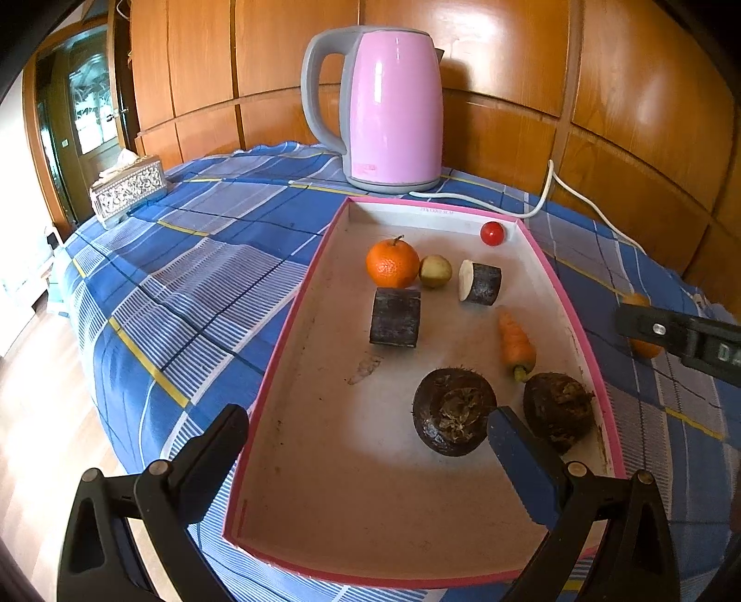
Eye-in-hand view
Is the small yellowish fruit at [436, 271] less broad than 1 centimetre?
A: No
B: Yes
A
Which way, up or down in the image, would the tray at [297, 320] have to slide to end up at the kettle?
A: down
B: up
B
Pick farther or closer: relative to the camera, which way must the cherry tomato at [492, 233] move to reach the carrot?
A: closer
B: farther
A
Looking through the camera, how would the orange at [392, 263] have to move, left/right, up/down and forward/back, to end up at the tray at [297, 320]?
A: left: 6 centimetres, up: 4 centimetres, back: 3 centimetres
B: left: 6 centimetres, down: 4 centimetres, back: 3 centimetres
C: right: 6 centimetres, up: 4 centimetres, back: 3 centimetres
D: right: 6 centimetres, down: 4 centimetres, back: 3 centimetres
B
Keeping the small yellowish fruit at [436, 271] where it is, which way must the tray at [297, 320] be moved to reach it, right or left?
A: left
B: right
B
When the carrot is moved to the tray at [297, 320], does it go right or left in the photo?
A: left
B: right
A
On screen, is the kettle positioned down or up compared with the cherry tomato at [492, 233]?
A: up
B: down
A
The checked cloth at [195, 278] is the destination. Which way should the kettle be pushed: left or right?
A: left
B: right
A
